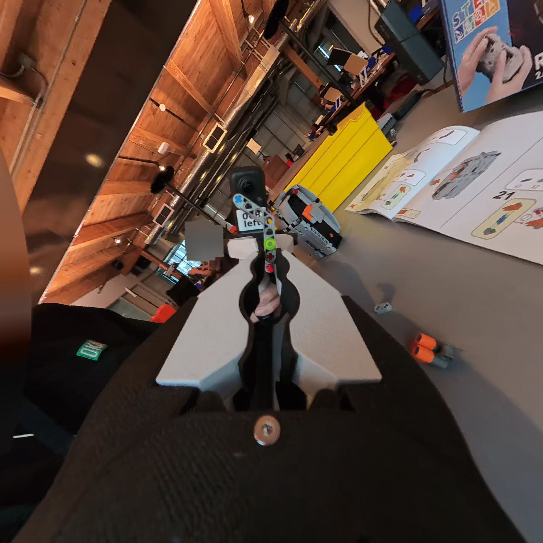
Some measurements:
Which one's further back, point column 429, row 64 or point column 285, row 218? Answer: point column 429, row 64
From where this photo was taken, how far away is point column 512, row 431, in centimeters? Answer: 9.9 cm
Which object lies further away from the lens, point column 523, row 131 or point column 485, row 417? Answer: point column 523, row 131
